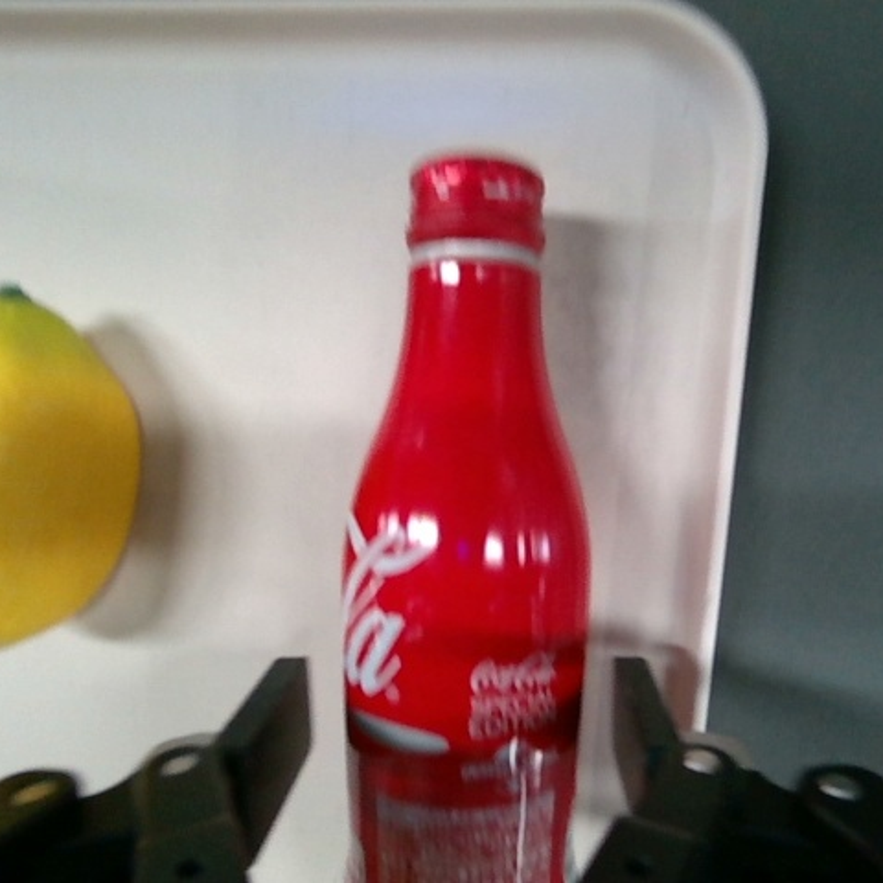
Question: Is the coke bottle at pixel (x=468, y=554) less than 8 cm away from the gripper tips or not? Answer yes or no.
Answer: yes

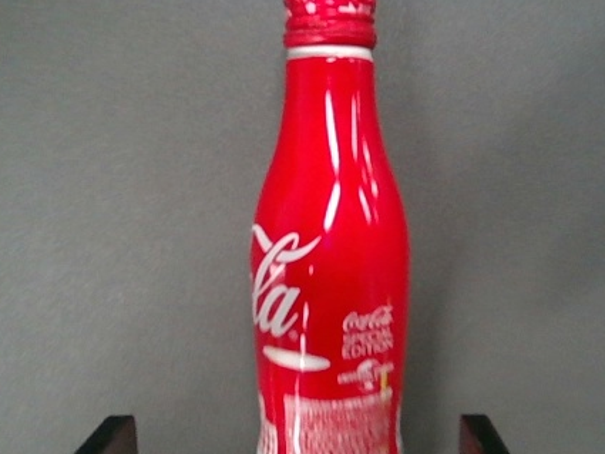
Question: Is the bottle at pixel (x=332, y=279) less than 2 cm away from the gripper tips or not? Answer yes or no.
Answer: no

